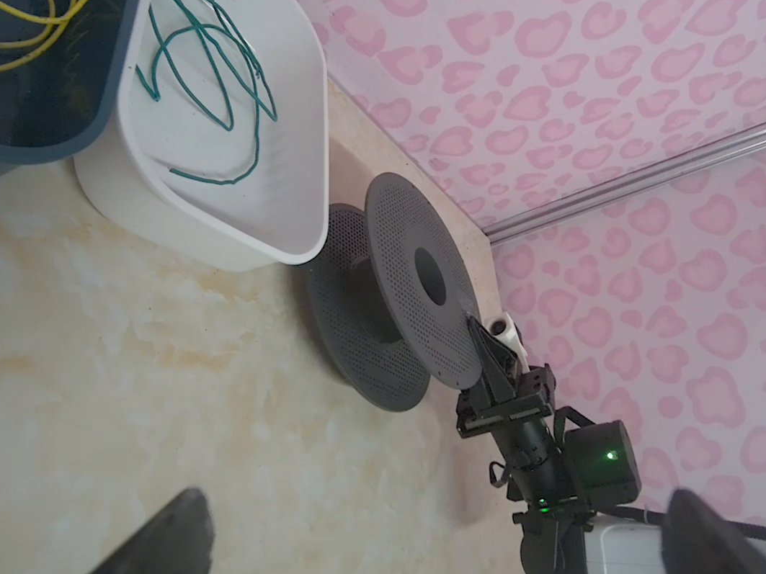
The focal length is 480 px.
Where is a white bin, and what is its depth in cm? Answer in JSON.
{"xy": [241, 238], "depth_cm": 28.9}
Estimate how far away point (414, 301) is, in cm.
40.9
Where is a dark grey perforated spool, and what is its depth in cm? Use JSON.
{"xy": [418, 299], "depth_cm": 41.7}
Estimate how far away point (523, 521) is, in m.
0.490
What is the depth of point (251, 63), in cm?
43.5
